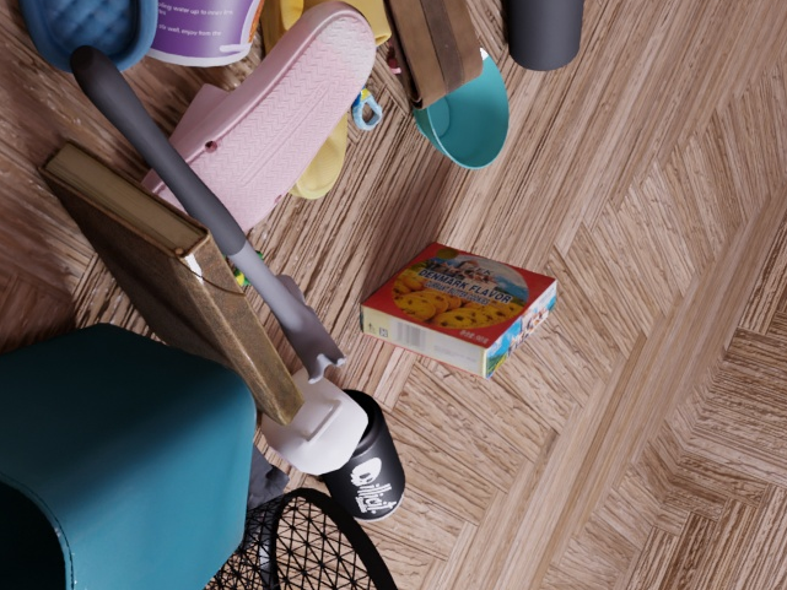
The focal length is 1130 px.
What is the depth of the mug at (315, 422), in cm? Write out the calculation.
Edges: (262, 415), (332, 471)
True size ≈ 8.0 cm
Size in the image = √((332 − 262)² + (471 − 415)²) = 90 px
Depth = focal length × true size / size in the image = 1130 × 8.0 / 90 = 100.4 cm
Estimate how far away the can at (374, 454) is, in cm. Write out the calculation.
Edges: (361, 391), (361, 521)
True size ≈ 13.0 cm
Size in the image = 521 − 391 = 130 px
Depth = focal length × true size / size in the image = 1130 × 13.0 / 130 = 113.0 cm
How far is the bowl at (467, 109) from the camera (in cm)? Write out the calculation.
Edges: (421, 134), (498, 66)
True size ≈ 9.7 cm
Size in the image = √((498 − 421)² + (134 − 66)²) = 103 px
Depth = focal length × true size / size in the image = 1130 × 9.7 / 103 = 106.4 cm
